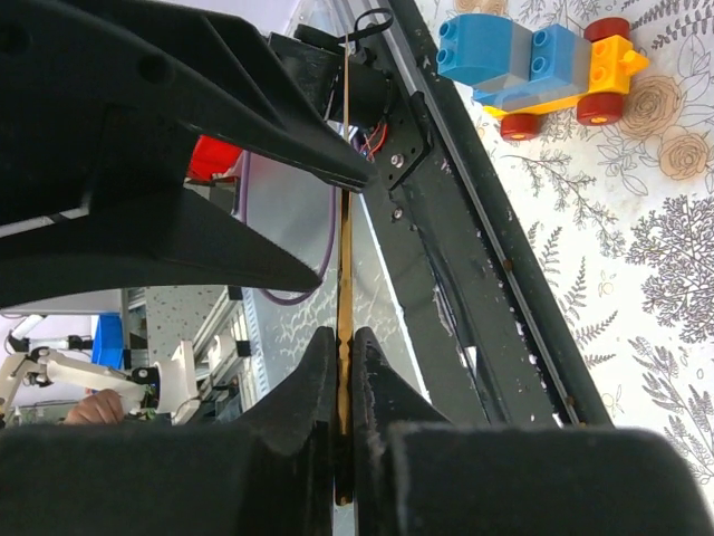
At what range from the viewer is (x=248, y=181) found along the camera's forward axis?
0.873 metres

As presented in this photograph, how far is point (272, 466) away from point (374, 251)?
0.496m

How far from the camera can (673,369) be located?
0.937 feet

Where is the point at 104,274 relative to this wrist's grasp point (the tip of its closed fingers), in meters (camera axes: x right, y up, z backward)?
(-0.081, 0.018, -0.010)

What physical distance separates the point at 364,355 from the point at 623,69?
0.287m

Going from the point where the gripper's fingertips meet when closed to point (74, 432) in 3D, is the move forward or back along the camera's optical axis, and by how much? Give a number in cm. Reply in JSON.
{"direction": "back", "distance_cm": 11.6}

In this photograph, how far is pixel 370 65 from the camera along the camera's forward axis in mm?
551

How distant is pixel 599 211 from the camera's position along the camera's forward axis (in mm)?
328

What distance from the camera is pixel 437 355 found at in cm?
44.2

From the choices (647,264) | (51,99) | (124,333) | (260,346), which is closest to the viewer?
(51,99)

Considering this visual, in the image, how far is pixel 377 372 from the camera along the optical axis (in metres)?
0.100

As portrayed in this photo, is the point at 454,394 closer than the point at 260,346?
Yes

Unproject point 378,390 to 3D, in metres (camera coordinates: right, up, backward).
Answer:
(0.004, -0.023, -0.090)

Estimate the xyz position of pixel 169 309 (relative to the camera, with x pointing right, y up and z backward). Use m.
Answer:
(-0.857, -0.191, -2.178)

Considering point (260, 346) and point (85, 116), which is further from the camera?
point (260, 346)

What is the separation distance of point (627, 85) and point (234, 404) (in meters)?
0.792

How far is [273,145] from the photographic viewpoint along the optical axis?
0.501ft

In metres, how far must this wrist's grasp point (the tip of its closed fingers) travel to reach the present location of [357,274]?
0.409

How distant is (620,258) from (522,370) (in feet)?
0.362

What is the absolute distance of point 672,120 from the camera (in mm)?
294

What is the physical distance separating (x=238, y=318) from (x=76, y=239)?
2.412 ft

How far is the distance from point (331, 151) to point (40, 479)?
146 millimetres

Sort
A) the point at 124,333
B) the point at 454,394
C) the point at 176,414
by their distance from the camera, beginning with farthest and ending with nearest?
1. the point at 124,333
2. the point at 176,414
3. the point at 454,394

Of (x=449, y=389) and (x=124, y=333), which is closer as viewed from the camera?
(x=449, y=389)

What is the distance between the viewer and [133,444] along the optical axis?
0.106 feet

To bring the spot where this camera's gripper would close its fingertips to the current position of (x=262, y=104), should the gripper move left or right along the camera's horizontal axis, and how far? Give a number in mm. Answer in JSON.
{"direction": "left", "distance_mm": 28}

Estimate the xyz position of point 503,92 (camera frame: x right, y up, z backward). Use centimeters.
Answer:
(9.7, 11.7, -32.2)
